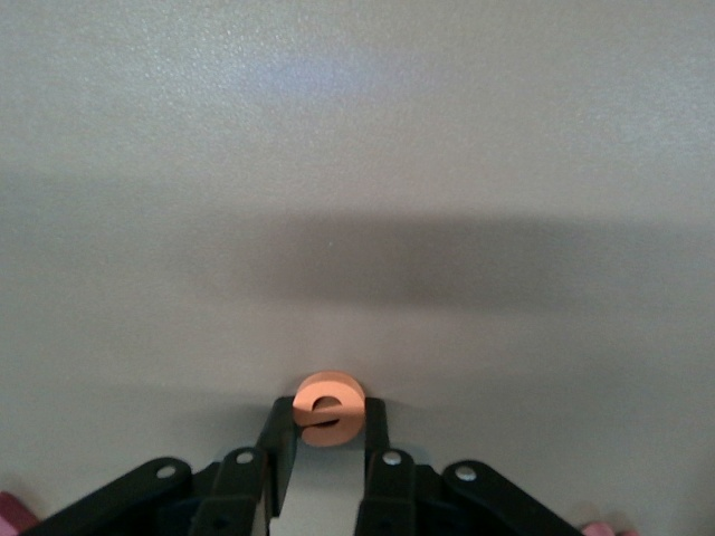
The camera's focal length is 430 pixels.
The estimated depth of pixel (678,498) from the camera is 16.5 cm.
By my estimate, pixel (50,57) is 12.8 cm from the camera.
Pixel (22,54) lies at roughly 12.8 cm from the camera.
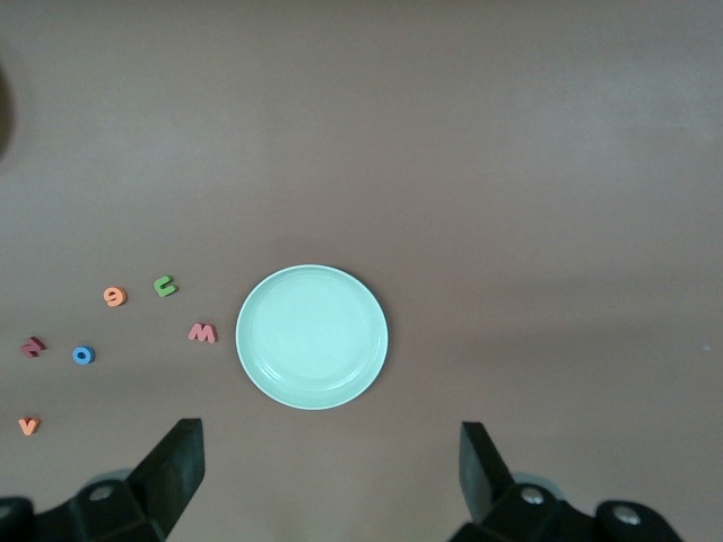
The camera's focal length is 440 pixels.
The estimated depth of pixel (558,237) from the camera is 56.7 cm.
By my estimate, pixel (556,129) is 54.4 cm from the camera.
Pixel (401,302) lies at roughly 58.5 cm from the camera.
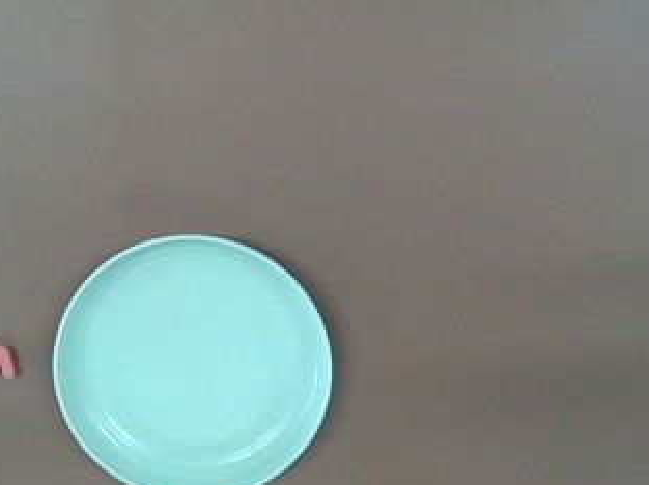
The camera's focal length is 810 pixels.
The estimated depth of pixel (79,251) from the camera is 57.5 cm.
By my estimate, pixel (523,229) is 58.1 cm from the camera.
Pixel (359,102) lies at roughly 56.3 cm from the camera.
